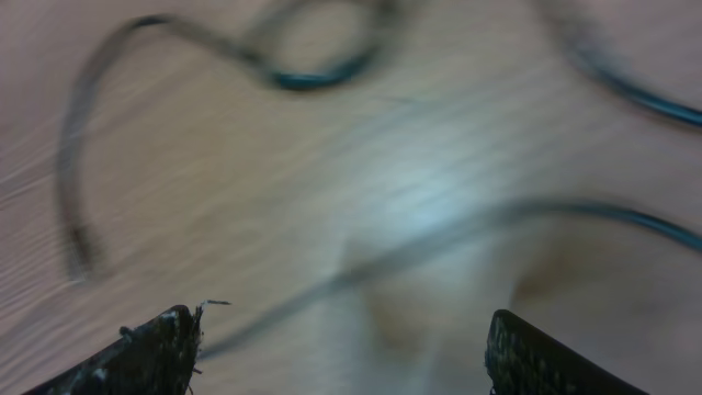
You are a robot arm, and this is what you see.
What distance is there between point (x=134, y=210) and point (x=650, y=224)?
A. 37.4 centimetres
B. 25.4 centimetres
B.
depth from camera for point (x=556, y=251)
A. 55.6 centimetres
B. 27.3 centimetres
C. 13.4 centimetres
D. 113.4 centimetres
C.
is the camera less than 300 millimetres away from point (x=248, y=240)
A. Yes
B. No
A.
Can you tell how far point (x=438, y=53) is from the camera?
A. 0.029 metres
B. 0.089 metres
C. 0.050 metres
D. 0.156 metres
D.
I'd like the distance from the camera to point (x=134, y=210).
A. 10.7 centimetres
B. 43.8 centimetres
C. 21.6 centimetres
C.
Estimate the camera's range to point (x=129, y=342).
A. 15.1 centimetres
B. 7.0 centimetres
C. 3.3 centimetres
B.
